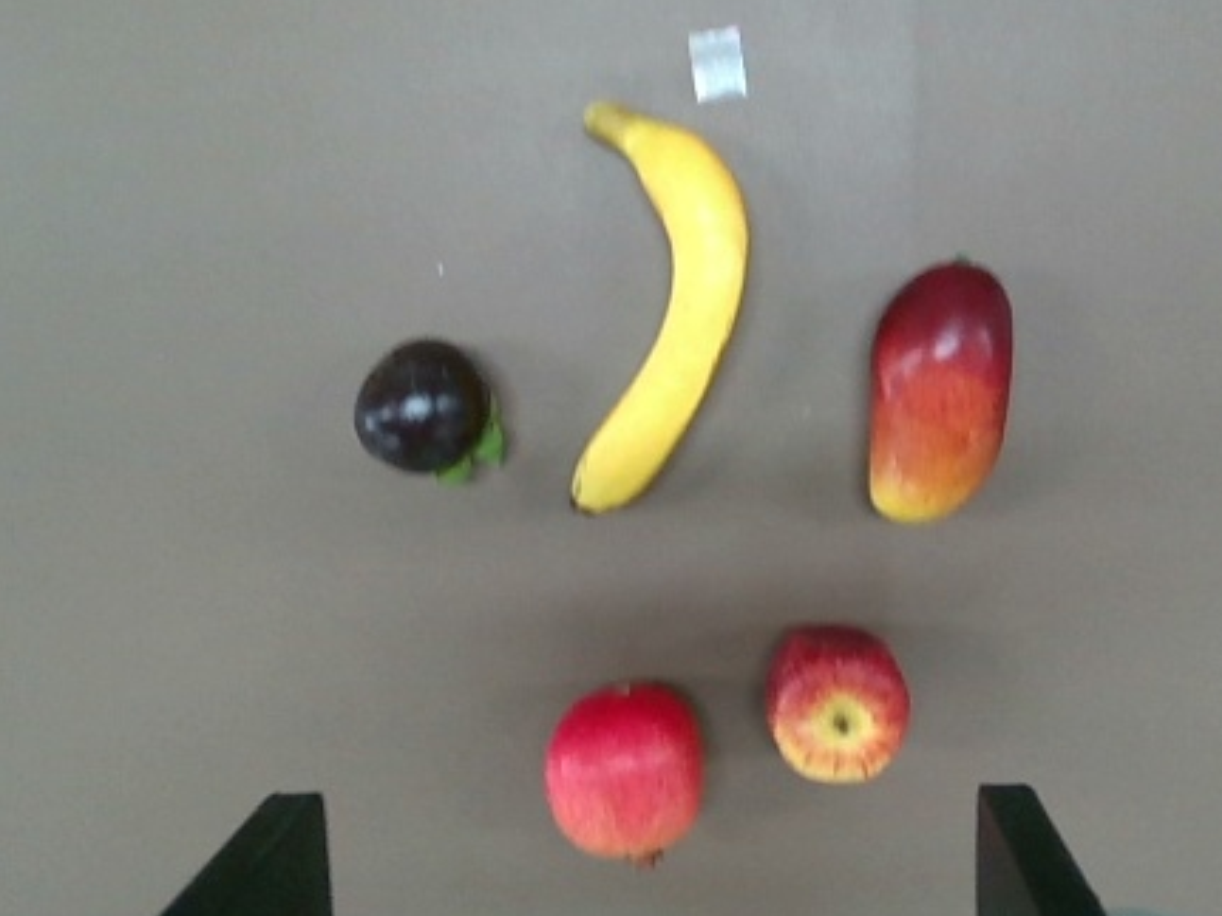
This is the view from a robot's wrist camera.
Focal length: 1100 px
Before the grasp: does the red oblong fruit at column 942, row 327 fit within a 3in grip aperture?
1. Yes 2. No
1
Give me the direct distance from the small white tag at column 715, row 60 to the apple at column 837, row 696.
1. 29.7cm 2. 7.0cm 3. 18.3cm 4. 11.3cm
1
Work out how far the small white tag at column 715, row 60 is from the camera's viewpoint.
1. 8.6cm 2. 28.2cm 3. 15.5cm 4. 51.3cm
4
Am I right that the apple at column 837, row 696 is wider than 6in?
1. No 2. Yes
1
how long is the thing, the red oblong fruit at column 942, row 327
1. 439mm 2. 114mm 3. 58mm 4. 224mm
2
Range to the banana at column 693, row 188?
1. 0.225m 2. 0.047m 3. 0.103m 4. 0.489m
4
